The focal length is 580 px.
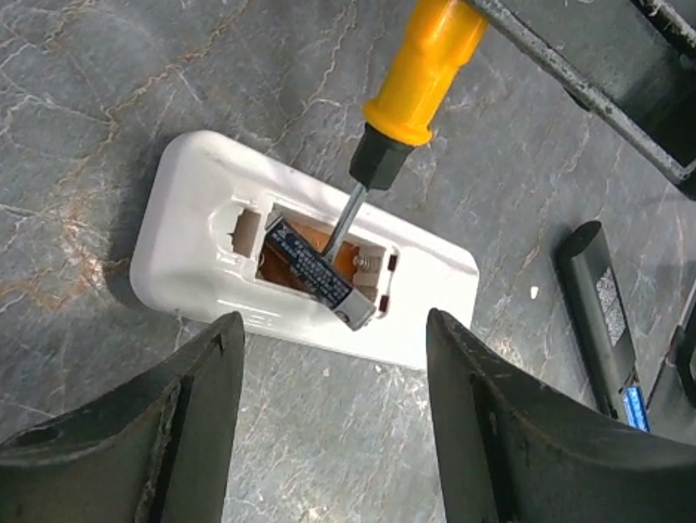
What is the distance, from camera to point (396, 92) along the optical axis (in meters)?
0.138

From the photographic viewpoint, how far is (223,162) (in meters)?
0.157

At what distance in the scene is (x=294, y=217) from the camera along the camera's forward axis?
17.3 centimetres

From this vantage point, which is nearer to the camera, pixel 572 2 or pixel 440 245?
pixel 572 2

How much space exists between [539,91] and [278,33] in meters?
0.162

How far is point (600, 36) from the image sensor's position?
0.418ft

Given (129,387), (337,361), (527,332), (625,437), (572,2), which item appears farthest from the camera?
(527,332)

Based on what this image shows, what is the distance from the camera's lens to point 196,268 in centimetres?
15.3

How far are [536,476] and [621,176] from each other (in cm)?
33.4

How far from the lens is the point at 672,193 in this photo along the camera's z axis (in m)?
0.419

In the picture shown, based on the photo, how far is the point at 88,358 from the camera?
0.480 ft

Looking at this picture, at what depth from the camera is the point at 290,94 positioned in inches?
7.43

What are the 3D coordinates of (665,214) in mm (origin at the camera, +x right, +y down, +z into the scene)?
(223, -33, 407)

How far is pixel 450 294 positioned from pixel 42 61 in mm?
145

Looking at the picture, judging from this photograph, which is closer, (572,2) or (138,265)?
(572,2)

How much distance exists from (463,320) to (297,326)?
0.072 meters

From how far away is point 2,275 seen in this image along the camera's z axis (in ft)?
0.437

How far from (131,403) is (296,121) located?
123mm

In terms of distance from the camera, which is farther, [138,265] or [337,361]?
[337,361]

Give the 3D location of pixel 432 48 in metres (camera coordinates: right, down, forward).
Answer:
(0.019, -0.048, 0.130)

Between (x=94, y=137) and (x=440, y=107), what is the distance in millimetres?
143

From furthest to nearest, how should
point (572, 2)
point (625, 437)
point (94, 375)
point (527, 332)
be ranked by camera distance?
point (527, 332) → point (94, 375) → point (572, 2) → point (625, 437)

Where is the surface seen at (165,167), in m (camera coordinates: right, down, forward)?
(-0.048, -0.025, 0.153)
